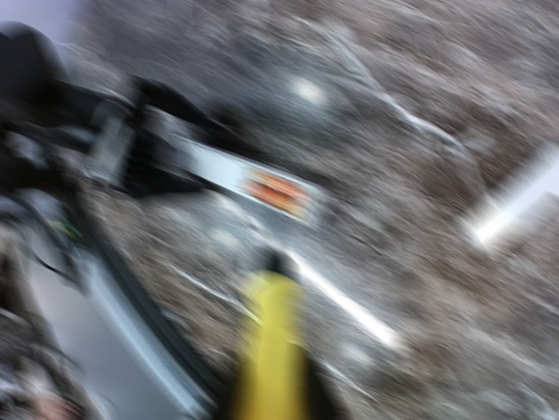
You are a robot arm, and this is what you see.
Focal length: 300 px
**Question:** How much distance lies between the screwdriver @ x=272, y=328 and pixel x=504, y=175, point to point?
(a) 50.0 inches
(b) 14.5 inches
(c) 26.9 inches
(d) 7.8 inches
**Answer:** d

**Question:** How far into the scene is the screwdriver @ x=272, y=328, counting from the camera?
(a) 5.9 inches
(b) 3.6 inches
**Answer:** b

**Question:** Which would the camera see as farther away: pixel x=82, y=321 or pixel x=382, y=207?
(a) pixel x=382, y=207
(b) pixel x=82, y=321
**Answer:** b

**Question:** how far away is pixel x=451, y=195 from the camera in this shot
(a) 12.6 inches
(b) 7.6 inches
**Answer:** b

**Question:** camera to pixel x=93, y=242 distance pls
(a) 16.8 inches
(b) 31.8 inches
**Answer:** a

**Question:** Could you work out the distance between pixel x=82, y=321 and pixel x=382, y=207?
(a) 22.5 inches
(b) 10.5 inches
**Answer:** a

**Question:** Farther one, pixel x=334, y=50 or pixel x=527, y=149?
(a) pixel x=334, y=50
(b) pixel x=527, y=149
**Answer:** a

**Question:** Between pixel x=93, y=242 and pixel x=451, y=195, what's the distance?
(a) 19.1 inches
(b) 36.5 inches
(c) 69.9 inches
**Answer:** a

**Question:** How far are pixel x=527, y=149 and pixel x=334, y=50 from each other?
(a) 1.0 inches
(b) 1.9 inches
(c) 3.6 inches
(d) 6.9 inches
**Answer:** d

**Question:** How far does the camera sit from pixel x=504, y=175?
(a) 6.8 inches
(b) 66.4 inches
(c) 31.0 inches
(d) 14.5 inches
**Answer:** a

